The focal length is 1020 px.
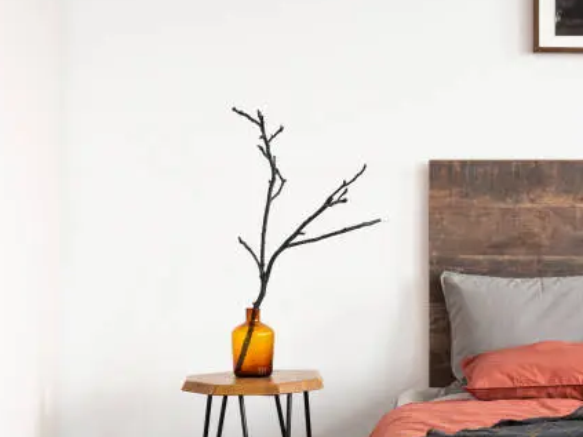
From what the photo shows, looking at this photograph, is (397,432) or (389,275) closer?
(397,432)

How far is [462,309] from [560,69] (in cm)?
96

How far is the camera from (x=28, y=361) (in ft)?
10.9

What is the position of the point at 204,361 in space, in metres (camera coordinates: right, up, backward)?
(-0.31, -0.52, -3.68)

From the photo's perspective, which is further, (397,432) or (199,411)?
(199,411)

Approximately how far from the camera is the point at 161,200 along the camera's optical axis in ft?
12.2

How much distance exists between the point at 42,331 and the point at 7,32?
1007 millimetres

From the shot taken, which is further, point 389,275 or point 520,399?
point 389,275

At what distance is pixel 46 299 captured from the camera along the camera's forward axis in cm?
352

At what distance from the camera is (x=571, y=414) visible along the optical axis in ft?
8.46

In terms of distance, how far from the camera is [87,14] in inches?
147

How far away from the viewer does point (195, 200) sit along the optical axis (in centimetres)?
370

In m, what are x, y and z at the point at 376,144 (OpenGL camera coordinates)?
(0.31, 0.27, -3.68)

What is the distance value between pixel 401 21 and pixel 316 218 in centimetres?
78

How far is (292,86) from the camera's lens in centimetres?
371

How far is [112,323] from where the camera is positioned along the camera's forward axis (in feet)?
12.1

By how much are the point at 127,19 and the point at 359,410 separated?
1645 millimetres

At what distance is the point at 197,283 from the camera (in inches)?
145

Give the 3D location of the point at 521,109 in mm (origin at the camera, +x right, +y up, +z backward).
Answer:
(834, 395, -3660)

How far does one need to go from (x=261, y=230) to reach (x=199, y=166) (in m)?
0.32

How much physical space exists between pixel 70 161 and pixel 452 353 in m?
1.53
